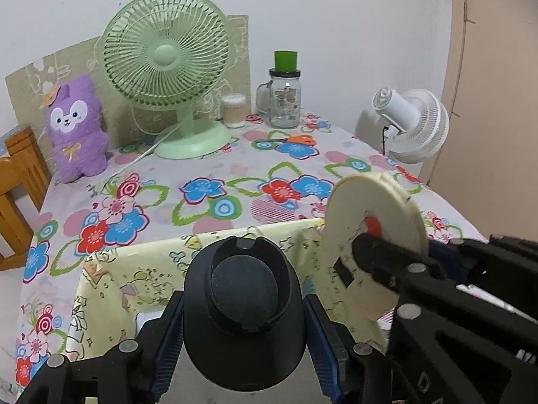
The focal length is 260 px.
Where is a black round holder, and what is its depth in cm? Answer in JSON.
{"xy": [243, 328], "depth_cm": 9.3}
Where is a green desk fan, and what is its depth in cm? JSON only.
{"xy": [167, 43], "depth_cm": 29.3}
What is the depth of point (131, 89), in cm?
34.5
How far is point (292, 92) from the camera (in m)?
0.511
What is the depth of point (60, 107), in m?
0.384
